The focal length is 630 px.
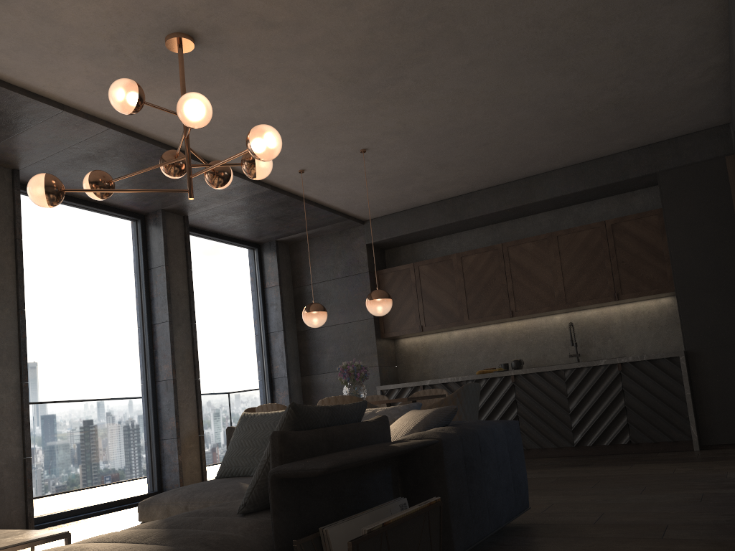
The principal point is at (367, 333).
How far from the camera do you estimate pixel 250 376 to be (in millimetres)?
7973

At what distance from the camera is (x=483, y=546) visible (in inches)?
123

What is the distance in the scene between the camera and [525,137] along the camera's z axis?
232 inches

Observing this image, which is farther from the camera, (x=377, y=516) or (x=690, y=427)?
(x=690, y=427)

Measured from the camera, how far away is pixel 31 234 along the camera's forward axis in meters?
5.69

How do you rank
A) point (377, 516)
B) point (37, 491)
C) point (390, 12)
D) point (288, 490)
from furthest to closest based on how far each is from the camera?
point (37, 491)
point (390, 12)
point (377, 516)
point (288, 490)

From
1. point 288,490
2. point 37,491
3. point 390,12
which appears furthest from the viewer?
point 37,491

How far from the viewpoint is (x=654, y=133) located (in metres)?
6.11

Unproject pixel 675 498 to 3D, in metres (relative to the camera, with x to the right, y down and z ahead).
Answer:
(1.85, 0.99, 3.80)

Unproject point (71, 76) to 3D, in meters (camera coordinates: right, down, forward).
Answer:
(-1.93, -1.68, 4.13)

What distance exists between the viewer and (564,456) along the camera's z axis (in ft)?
21.6

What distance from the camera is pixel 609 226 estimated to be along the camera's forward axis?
6674 millimetres

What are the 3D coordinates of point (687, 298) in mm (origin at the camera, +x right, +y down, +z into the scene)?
(3100, -343, 6131)

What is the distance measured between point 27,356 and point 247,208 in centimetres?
269

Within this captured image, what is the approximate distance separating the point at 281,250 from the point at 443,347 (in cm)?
252

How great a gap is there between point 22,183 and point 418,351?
186 inches

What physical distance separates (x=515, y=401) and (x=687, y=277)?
2102 millimetres

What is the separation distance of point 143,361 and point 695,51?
5.61 metres

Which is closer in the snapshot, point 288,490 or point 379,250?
point 288,490

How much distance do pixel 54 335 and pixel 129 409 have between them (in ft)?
3.45

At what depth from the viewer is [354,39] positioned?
4.04m

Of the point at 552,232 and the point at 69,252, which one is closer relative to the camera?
the point at 69,252

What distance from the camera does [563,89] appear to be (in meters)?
5.01
